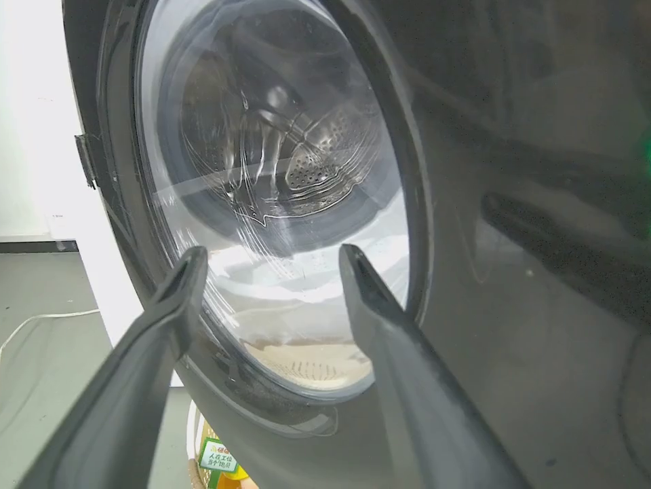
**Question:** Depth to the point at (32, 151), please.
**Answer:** 81.1 centimeters

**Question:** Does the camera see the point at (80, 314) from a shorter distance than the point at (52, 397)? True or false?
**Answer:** false

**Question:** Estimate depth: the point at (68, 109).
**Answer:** 33.0 centimeters

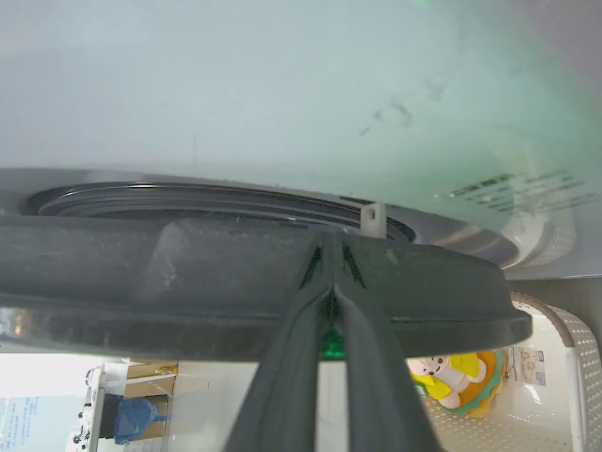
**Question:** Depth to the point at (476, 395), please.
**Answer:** 48.0 centimeters

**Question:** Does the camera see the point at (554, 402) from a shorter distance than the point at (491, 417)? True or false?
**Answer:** true

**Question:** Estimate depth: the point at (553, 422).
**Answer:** 42.1 centimeters

